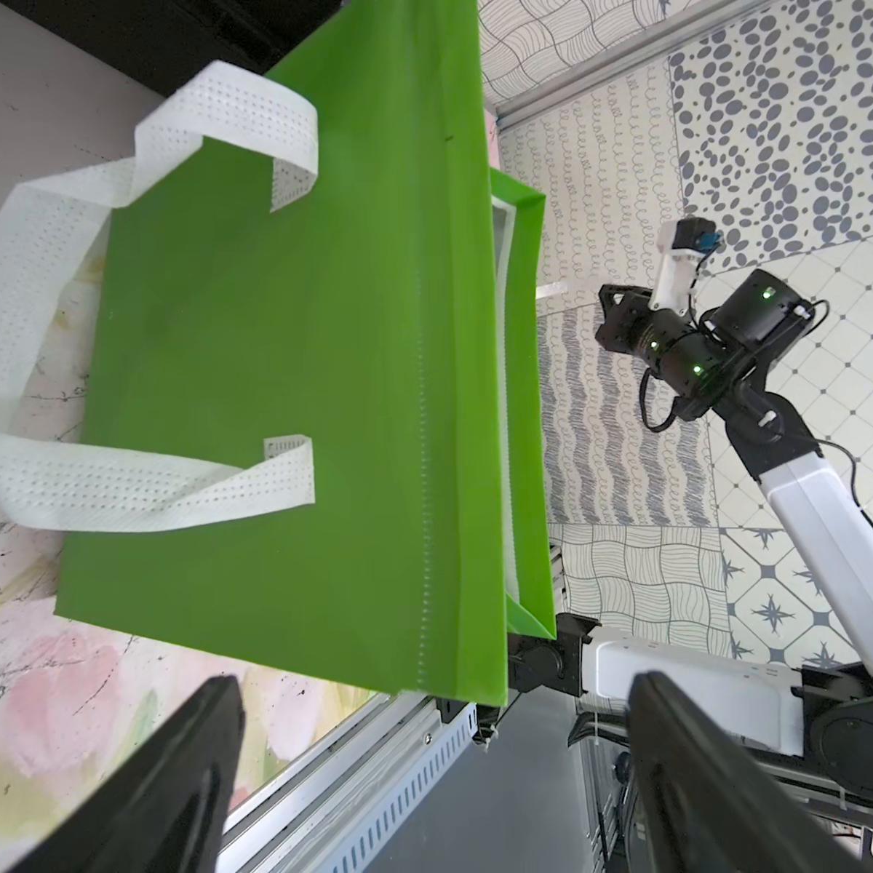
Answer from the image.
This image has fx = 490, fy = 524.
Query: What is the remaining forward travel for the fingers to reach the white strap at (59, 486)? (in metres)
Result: 0.060 metres
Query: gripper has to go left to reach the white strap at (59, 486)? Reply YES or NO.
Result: YES
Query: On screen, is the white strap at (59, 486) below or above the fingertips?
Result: above
